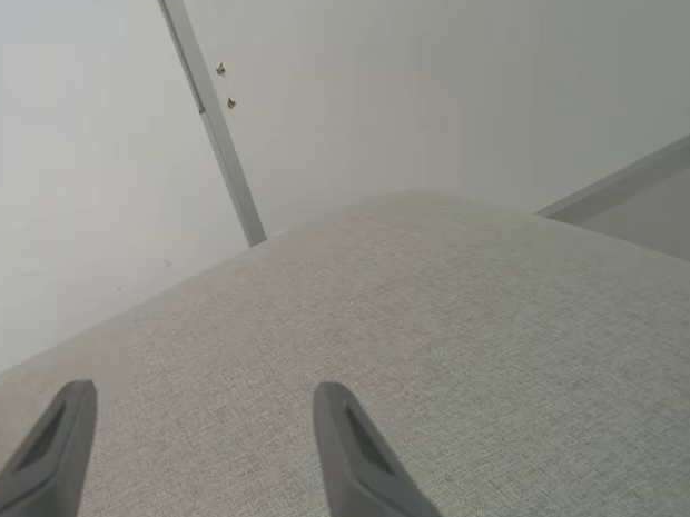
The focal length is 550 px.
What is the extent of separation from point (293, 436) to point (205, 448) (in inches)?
1.77

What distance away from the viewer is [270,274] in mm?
418

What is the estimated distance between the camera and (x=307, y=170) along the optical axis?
2.315 ft

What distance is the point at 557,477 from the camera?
231mm

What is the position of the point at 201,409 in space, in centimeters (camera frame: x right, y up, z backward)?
(-7.6, -8.3, -28.8)

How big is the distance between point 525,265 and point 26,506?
1.084 ft

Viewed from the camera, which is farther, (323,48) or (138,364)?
(323,48)

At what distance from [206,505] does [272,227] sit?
489 mm

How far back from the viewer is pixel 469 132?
83.2 cm

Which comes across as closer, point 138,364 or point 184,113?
point 138,364

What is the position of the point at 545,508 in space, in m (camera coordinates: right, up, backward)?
(0.073, -0.093, -0.221)

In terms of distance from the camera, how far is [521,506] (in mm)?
223

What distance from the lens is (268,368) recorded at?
31.1cm

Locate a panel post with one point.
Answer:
(199,91)

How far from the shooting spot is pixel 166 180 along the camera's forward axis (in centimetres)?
58.0

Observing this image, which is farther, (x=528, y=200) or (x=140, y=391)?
(x=528, y=200)

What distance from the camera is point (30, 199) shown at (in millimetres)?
506

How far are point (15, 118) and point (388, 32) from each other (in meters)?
0.45
